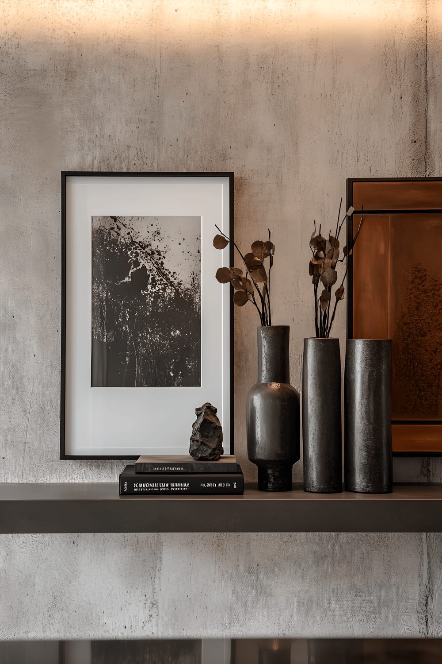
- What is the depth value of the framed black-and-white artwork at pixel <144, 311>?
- I'd say 184.4 centimeters.
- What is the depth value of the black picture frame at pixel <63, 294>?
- I'd say 183.6 centimeters.
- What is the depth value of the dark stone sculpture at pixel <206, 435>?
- I'd say 168.5 centimeters.
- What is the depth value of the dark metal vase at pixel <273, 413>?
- I'd say 165.8 centimeters.
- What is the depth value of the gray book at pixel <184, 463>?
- I'd say 164.5 centimeters.
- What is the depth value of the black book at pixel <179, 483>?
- I'd say 162.2 centimeters.
